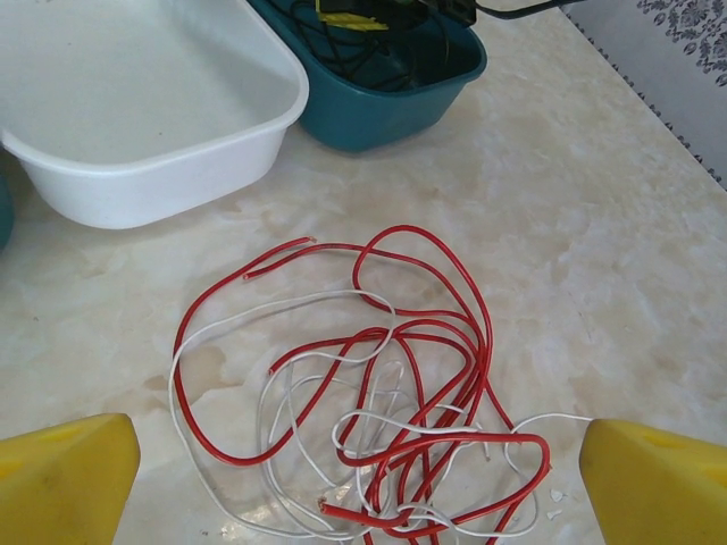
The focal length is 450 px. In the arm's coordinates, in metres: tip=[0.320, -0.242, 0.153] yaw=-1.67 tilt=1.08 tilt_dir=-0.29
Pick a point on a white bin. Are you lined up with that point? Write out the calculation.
White bin: at (149, 189)
Going straight down, the gripper lands at: (257, 509)
Error right in the image ≈ -0.076 m
Error up in the image ≈ 0.131 m
Image right, in the arm's axes = (cos(yaw), sin(yaw)) = (cos(-1.67), sin(-1.67)) = (-0.099, -0.995)
Image up, in the arm's axes = (-sin(yaw), cos(yaw)) = (0.995, -0.099)
Move = error right × image right + error up × image up = -0.076 × (-0.099, -0.995) + 0.131 × (0.995, -0.099) = (0.138, 0.063) m
Target = tip + move = (0.320, -0.242) + (0.138, 0.063) = (0.458, -0.179) m
Distance to move = √(0.138² + 0.063²) = 0.152 m
Lined up (within 0.02 m)? 0.152 ≥ 0.02, so no
